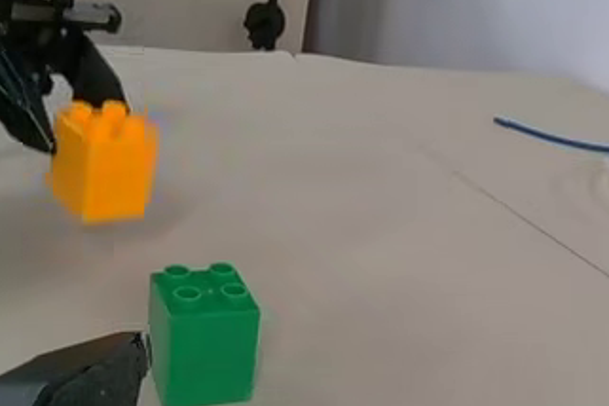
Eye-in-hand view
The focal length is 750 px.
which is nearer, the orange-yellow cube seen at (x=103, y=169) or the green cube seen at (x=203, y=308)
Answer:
The green cube.
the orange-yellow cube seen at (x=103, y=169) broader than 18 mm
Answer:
Yes.
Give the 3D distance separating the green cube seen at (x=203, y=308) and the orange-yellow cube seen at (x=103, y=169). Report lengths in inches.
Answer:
4.1 in.
